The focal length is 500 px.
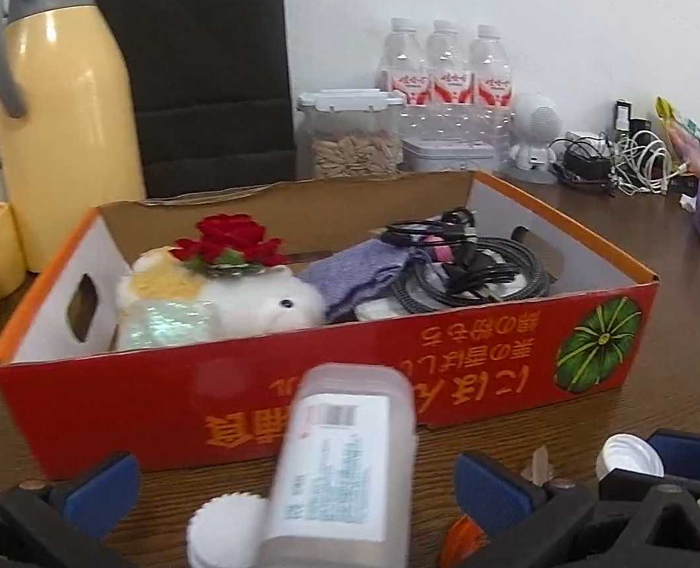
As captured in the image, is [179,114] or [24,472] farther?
[179,114]

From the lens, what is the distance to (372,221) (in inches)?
16.88

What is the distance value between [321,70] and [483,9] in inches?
10.48

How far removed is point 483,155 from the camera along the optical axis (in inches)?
23.63

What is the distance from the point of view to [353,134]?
55.5 centimetres

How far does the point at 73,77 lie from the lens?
358 mm

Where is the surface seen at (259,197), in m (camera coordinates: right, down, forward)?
(-0.073, -0.071, 0.394)

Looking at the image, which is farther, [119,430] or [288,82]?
[288,82]

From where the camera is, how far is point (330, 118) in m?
0.540

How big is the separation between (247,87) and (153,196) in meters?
0.170

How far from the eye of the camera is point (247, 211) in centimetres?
39.7

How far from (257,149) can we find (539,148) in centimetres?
42.6

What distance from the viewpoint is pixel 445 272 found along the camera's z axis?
270 millimetres

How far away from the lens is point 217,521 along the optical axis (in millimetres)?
169

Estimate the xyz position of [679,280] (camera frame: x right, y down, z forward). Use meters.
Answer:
(0.326, -0.013, 0.411)

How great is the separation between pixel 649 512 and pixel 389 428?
0.088 metres

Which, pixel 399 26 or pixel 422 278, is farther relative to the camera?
pixel 399 26

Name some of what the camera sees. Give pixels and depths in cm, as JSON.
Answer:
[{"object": "red cardboard box", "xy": [478, 376], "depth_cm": 22.5}, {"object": "purple cloth", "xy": [360, 274], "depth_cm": 29.2}, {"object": "yellow jug", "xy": [69, 109], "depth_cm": 36.4}]
